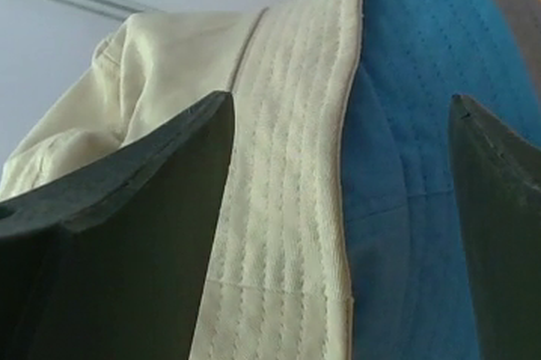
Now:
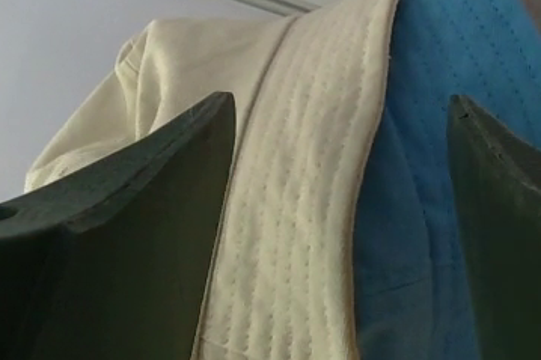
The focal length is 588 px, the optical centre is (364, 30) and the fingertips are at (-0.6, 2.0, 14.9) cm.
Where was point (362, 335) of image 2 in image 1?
[350, 249]
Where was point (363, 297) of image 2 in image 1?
[349, 218]
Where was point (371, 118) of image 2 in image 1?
[350, 63]
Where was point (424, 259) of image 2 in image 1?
[400, 189]
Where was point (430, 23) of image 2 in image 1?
out of view
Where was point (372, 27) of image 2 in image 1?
out of view
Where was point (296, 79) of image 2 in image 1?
[277, 44]
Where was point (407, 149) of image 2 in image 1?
[381, 95]
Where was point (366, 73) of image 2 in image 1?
[343, 28]
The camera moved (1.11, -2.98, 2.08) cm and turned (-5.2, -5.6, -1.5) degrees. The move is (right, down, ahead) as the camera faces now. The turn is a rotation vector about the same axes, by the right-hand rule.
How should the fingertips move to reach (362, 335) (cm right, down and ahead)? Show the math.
In image 1: (350, 249)
Lens distortion: small
Without the rotation = (350, 249) rotated by (5.2, 5.6, 1.5) degrees = (402, 191)
Disparity in y = 191 - 335 = -144 px
Pixels from centre = 191 - 30 = 161 px
Depth = (focal length * move down - pixels from centre * move ahead) / disparity = (588 * (-2.98) - 161 * 2.08) / (-144) = (-1752.24 - 334.88) / (-144) = -2087.12 / (-144) = 14.5 cm
Right of the camera = (x - centre x) * depth / focal length = (362 - 364) * 14.5 / 588 = 0.0 cm
Down from the camera = (y - centre y) * depth / focal length = (335 - 30) * 14.5 / 588 = 7.5 cm
Offset = (right, down, depth) - fingertips = (0.0, 7.5, 14.5) - (-0.6, 2.0, 14.9) = (0.6, 5.5, -0.4) cm
Between the fingers? no
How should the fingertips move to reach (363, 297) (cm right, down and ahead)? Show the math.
In image 1: (349, 218)
Lens distortion: small
Without the rotation = (349, 218) rotated by (5.2, 5.6, 1.5) degrees = (402, 161)
Disparity in y = 161 - 297 = -136 px
Pixels from centre = 161 - 30 = 131 px
Depth = (focal length * move down - pixels from centre * move ahead) / disparity = (588 * (-2.98) - 131 * 2.08) / (-136) = (-1752.24 - 272.48) / (-136) = -2024.72 / (-136) = 14.9 cm
Right of the camera = (x - centre x) * depth / focal length = (363 - 364) * 14.9 / 588 = 0.0 cm
Down from the camera = (y - centre y) * depth / focal length = (297 - 30) * 14.9 / 588 = 6.8 cm
Offset = (right, down, depth) - fingertips = (0.0, 6.8, 14.9) - (-0.6, 2.0, 14.9) = (0.6, 4.8, 0.0) cm
Between the fingers? no
